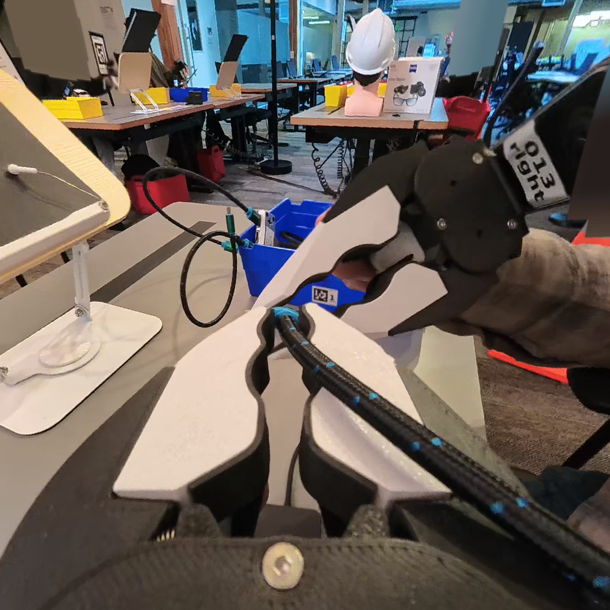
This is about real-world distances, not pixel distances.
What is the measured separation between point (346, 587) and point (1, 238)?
0.415 metres

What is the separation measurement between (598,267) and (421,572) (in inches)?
12.21

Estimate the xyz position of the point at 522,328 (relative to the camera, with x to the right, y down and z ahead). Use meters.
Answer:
(0.177, 0.021, 0.283)

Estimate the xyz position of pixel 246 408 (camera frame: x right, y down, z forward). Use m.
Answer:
(-0.014, 0.025, 0.077)

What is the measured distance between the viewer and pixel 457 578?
0.149 feet

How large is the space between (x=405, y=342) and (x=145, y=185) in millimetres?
560

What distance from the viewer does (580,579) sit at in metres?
0.047

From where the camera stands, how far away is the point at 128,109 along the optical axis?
262.7 centimetres

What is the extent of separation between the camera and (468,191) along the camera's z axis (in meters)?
0.190

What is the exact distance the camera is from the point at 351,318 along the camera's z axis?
174mm

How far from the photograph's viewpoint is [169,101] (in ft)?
10.102

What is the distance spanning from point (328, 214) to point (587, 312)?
0.234 metres

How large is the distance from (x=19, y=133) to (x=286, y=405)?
44.7cm

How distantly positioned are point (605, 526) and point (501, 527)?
1.209ft

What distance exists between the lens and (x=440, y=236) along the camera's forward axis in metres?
0.185

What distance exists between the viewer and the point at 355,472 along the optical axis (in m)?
0.063

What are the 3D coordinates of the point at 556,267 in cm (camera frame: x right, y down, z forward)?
(18.2, -2.5, 25.9)

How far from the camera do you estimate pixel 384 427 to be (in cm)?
7.2
